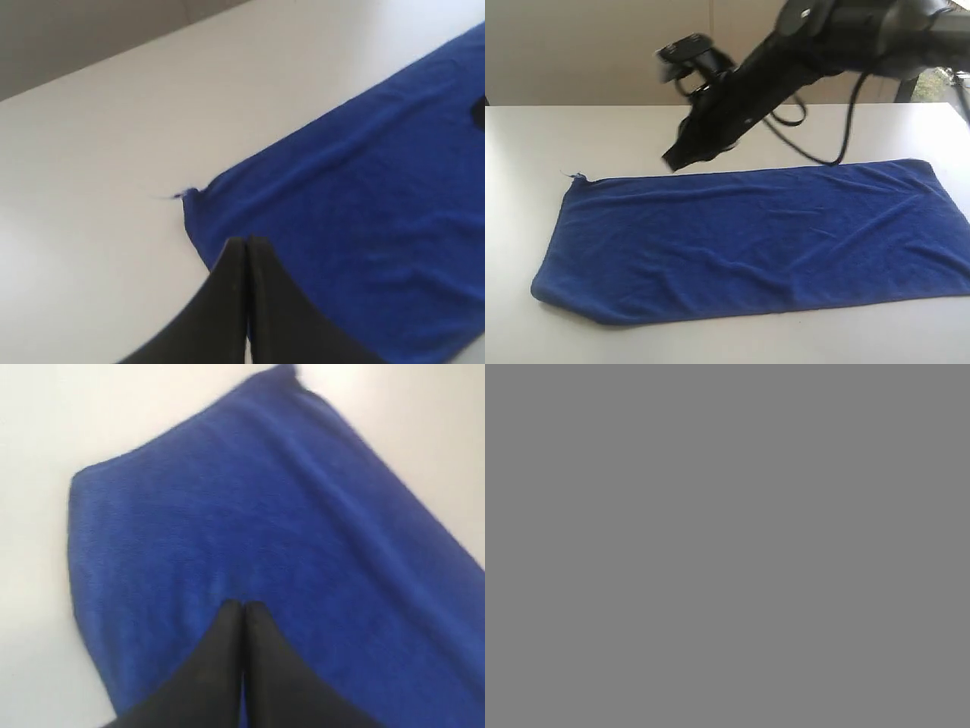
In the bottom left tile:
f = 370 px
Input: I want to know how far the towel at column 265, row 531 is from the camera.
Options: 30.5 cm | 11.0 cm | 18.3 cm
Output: 30.5 cm
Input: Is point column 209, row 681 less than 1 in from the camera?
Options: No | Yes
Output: No
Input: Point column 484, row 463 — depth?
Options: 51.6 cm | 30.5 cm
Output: 30.5 cm
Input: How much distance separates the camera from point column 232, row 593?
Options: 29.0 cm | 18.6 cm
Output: 29.0 cm
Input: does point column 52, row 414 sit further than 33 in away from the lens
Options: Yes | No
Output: No
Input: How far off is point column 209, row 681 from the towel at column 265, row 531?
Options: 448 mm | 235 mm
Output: 235 mm
